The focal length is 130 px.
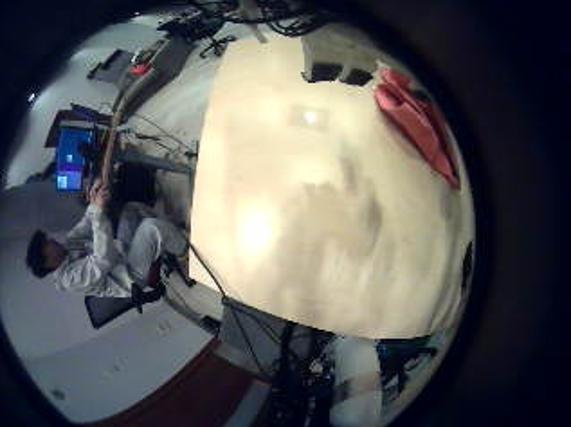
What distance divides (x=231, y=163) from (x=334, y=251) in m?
0.23

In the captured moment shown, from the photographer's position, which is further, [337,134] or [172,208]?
[172,208]

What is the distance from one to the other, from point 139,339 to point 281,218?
174.1cm

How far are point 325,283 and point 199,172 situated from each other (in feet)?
1.03

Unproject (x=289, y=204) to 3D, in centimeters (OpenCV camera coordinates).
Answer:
(0.6, -1.4, 21.5)

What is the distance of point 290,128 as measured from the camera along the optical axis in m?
0.21

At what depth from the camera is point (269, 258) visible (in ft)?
0.71

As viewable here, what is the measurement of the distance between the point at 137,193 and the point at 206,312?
168.6 centimetres

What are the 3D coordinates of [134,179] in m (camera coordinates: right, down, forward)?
(-1.675, -0.521, 0.907)

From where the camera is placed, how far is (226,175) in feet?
0.75

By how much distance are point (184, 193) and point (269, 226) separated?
4.400 ft

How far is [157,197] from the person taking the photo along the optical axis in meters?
1.17

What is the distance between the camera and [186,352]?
0.59m

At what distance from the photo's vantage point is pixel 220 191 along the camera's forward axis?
0.757 ft

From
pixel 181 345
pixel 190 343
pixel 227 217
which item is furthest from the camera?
pixel 190 343

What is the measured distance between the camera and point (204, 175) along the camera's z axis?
23.6 cm

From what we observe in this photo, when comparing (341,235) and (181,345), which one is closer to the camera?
(341,235)

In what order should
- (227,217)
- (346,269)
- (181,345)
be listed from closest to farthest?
(346,269) → (227,217) → (181,345)

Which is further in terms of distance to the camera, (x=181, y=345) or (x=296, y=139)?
(x=181, y=345)

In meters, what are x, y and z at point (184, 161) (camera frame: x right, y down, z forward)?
(-0.984, -0.604, 1.110)

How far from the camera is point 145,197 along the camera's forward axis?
1.05 meters

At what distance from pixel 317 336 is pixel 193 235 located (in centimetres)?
44.7

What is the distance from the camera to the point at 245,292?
0.22 meters
